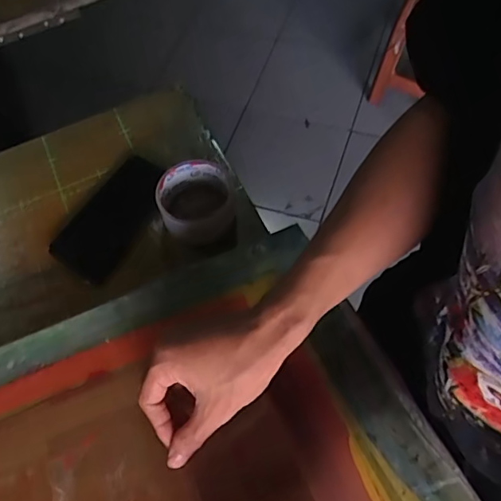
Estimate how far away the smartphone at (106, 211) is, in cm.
57.0
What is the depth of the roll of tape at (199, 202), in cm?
54.6
